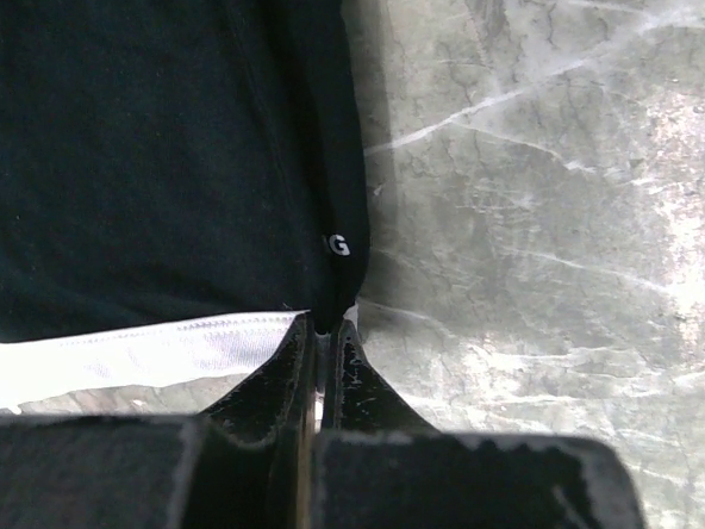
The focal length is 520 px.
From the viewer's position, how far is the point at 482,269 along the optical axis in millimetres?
141

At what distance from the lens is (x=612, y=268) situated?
13.3 centimetres

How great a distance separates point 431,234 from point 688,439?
0.309 ft

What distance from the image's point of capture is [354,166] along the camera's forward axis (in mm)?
137

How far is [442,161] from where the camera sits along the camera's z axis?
133 mm

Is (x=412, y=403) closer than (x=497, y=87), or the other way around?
(x=497, y=87)

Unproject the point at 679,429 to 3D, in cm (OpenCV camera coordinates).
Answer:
(9.3, 4.7, 14.4)

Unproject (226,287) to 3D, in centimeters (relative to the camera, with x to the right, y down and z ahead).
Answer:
(-3.9, 0.7, 16.0)

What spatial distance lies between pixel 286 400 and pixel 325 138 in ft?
0.248

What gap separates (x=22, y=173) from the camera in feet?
0.538

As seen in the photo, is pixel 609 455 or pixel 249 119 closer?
pixel 609 455

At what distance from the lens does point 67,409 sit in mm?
205

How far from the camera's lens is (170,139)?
0.482ft

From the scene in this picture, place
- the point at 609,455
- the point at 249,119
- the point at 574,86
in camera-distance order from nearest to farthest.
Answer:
the point at 609,455 → the point at 574,86 → the point at 249,119

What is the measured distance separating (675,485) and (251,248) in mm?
144

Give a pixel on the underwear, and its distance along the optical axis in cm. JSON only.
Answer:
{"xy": [86, 159], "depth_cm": 15.6}

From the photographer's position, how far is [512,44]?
120 millimetres

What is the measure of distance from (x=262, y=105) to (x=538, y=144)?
2.80 inches
